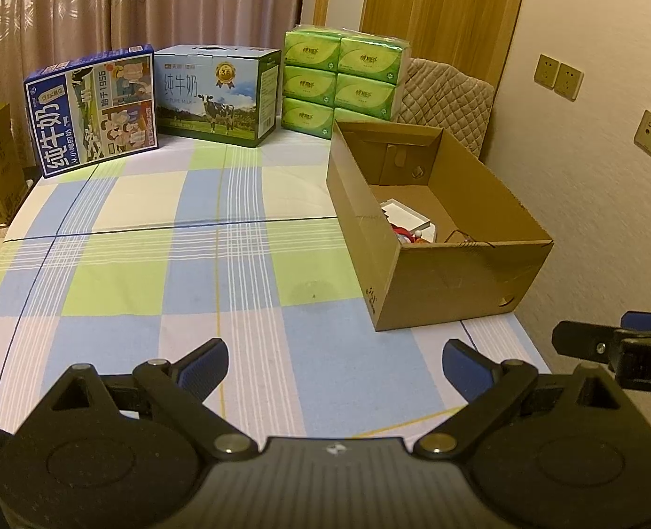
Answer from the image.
Give the pixel coordinates of a curtain. Answer "missing" if you can't see it. [132, 2]
For this image, determine the depth of point [197, 267]. Report lengths in centimeters. 45cm
Give a pixel on a blue milk carton, and its distance along the optical axis in centimeters. Answer "missing" if you can't see it. [92, 111], 54cm
depth from camera for point [282, 169]
Report lengths in centimeters. 66cm
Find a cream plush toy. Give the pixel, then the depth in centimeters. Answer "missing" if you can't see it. missing
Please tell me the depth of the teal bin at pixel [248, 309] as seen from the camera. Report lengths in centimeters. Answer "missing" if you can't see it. missing
